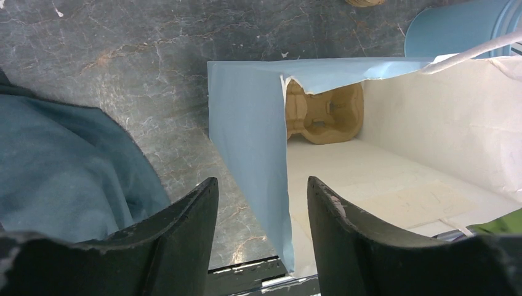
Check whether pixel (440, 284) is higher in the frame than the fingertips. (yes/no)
no
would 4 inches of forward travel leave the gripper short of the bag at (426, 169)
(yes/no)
no
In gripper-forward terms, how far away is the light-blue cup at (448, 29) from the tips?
~0.299 metres
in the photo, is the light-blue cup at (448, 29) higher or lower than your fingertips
higher
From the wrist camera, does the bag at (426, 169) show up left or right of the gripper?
right
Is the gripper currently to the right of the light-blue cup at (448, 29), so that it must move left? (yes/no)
no
